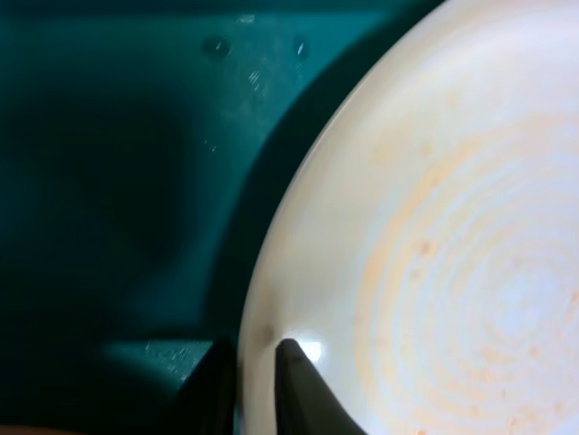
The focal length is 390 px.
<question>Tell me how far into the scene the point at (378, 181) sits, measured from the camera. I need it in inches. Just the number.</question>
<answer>4.3</answer>
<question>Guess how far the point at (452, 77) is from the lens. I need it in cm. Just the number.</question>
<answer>10.9</answer>
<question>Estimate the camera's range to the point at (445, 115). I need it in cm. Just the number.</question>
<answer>11.1</answer>
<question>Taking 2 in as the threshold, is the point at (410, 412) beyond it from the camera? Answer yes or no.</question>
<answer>yes</answer>
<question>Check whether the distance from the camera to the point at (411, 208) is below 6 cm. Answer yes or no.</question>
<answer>no</answer>
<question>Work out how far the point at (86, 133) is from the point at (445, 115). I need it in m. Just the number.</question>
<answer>0.092</answer>
